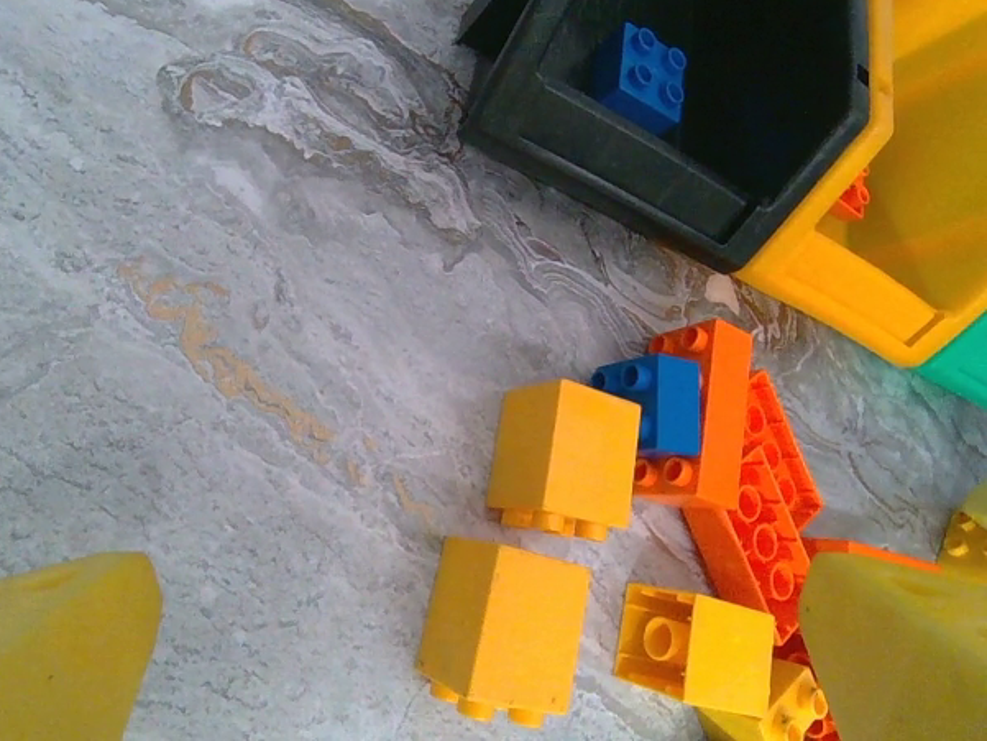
If I push the black bin @ x=769, y=25 from its left side, will it move toward the centre or away from the centre of the photo? away from the centre
If one sentence says the black bin @ x=769, y=25 is not left of centre and another says the black bin @ x=769, y=25 is not right of centre, which sentence is correct, the second or the first? the first
Which of the yellow-orange lego @ x=506, y=608 or the small blue plastic brick @ x=638, y=74 leaves more empty space between itself and the top of the image? the yellow-orange lego
